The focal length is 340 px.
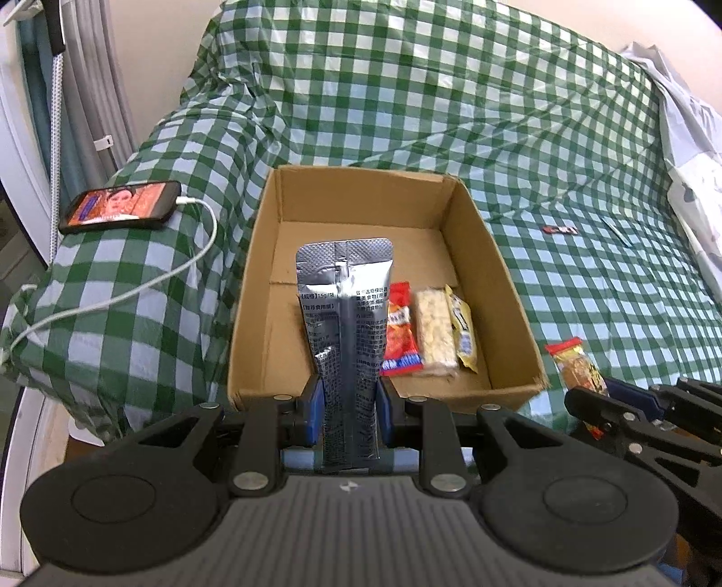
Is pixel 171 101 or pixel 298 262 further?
pixel 171 101

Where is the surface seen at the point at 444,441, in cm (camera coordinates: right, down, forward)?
(2.3, 3.4, 7.5)

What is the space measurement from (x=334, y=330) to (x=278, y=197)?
392 millimetres

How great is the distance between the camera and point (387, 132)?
0.649 metres

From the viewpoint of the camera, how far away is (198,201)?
33.2 cm

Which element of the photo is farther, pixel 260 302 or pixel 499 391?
pixel 260 302

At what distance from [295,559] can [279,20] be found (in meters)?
0.783

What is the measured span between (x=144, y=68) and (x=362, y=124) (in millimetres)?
688

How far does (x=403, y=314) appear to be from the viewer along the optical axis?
398 mm

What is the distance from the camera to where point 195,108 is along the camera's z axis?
0.509m

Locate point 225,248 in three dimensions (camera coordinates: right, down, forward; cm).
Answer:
(-17.8, -7.5, 44.8)

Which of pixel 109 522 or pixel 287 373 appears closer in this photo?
pixel 109 522

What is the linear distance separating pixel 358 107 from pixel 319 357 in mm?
653

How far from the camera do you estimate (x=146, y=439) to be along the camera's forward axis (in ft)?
0.228

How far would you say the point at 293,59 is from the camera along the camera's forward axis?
1.814 ft

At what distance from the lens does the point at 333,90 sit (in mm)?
601

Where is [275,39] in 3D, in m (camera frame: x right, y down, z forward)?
(-0.156, -0.536, 0.520)

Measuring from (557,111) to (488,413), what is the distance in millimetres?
826

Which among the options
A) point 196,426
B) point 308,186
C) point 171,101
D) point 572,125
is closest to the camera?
point 196,426

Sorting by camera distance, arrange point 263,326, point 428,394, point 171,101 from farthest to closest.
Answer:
point 171,101 → point 263,326 → point 428,394

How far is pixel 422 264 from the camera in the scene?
1.578ft

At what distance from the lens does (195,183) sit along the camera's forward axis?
1.288 ft

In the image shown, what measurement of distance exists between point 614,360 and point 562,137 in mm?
543
